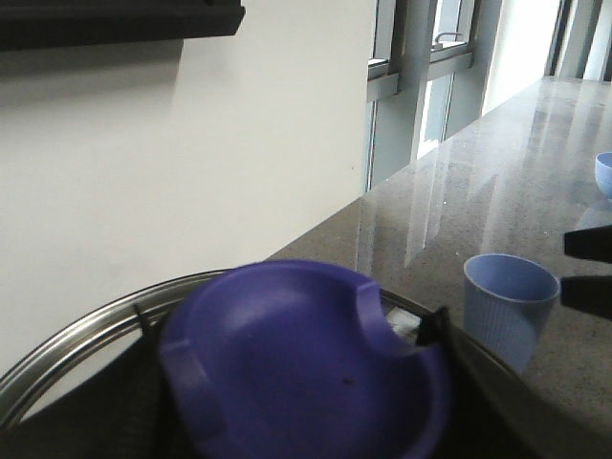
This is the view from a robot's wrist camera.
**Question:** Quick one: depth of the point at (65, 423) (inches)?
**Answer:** 2.6 inches

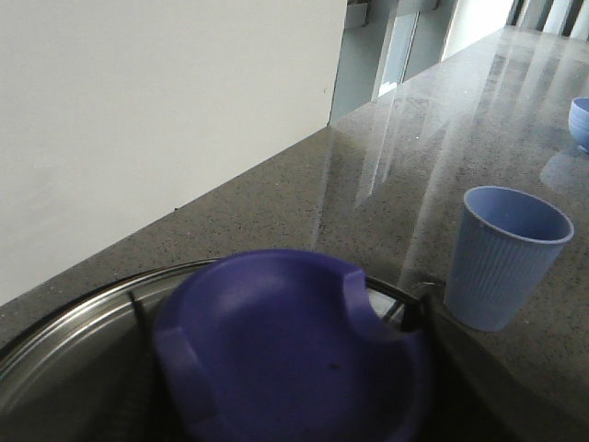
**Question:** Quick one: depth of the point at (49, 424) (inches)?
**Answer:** 2.5 inches

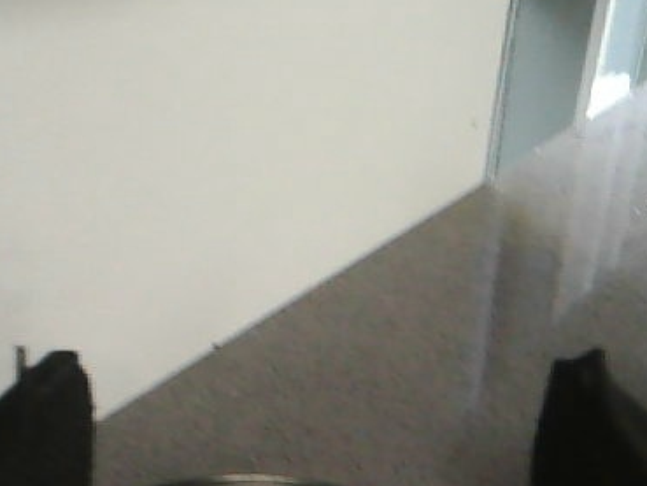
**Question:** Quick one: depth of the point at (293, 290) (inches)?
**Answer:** 24.1 inches

